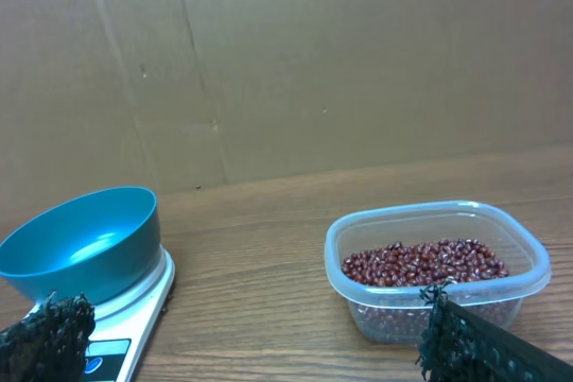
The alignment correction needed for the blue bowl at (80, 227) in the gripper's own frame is 23.2 cm left and 15.2 cm down.
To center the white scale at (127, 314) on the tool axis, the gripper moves 13.6 cm left and 18.5 cm down.
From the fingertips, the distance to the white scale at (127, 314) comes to 29.6 cm.
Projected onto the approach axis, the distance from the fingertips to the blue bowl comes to 30.0 cm.
